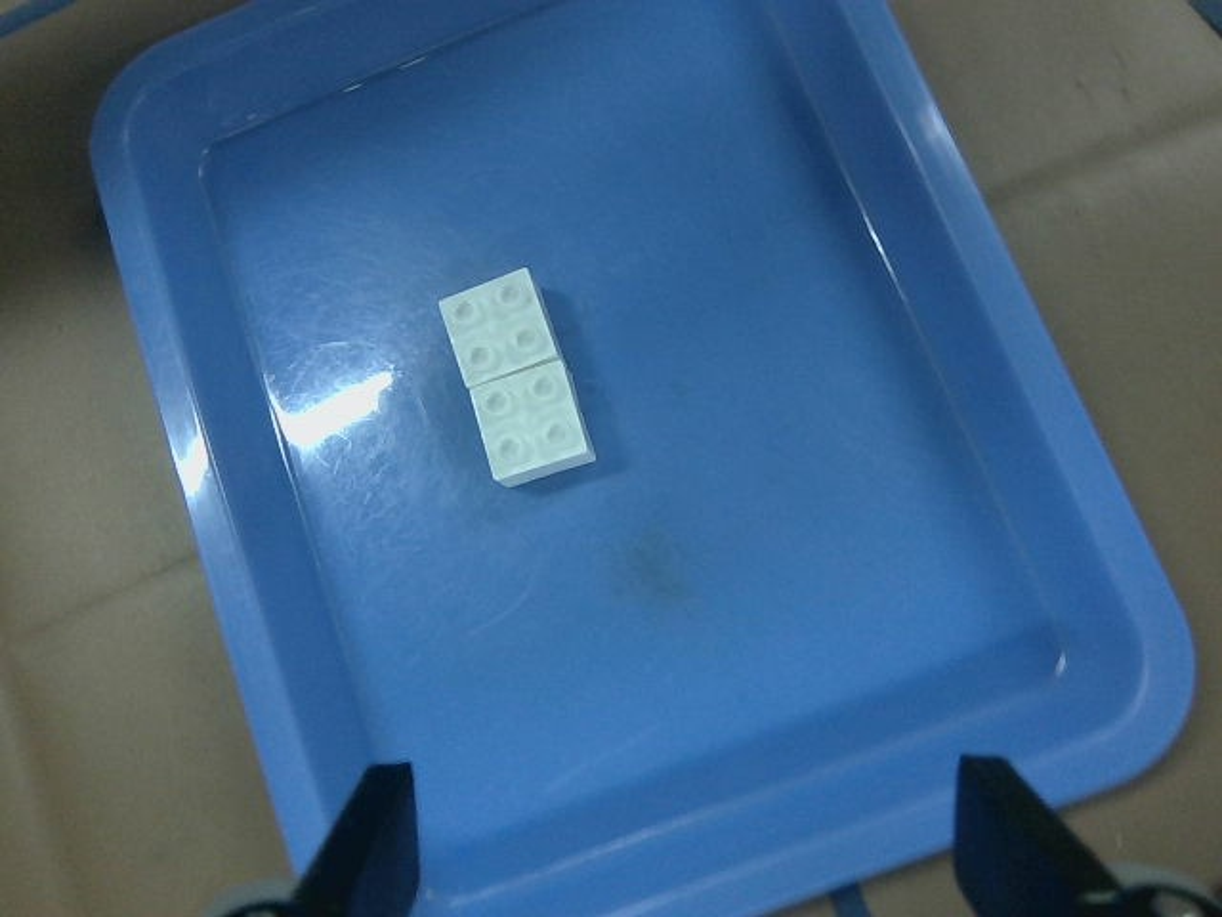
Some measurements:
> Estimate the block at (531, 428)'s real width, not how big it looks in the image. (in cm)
Close to 3.2 centimeters.
